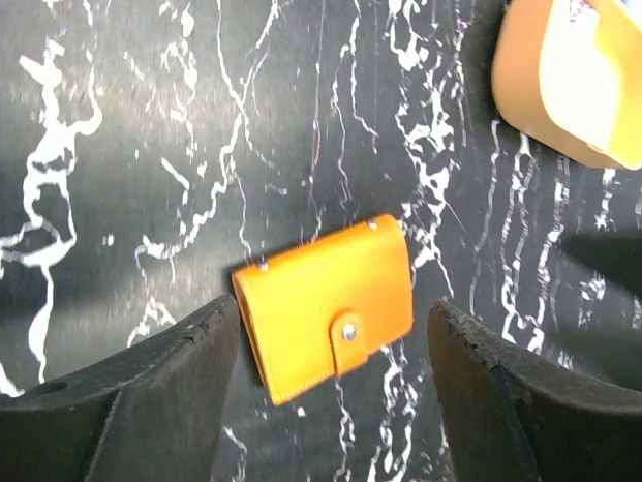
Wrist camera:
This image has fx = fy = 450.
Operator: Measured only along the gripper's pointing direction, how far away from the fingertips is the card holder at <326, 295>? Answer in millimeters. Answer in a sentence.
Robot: The forward offset of the card holder at <326, 295> from the gripper's fingertips along the tool axis is 56 millimeters.
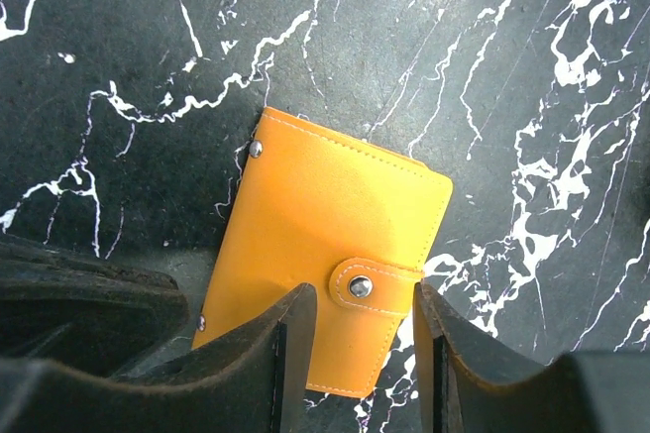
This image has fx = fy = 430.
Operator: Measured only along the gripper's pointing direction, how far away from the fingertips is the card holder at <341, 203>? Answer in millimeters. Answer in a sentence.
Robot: The forward offset of the card holder at <341, 203> from the gripper's fingertips along the tool axis is 34 millimeters.
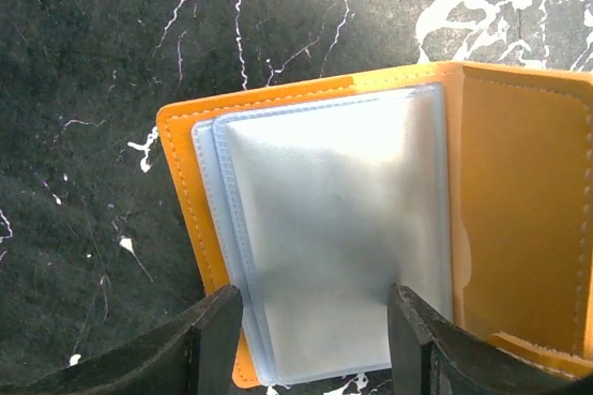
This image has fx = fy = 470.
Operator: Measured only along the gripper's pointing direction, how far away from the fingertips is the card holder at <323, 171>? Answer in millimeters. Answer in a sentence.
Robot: The forward offset of the card holder at <323, 171> from the gripper's fingertips along the tool axis is 21 millimeters.
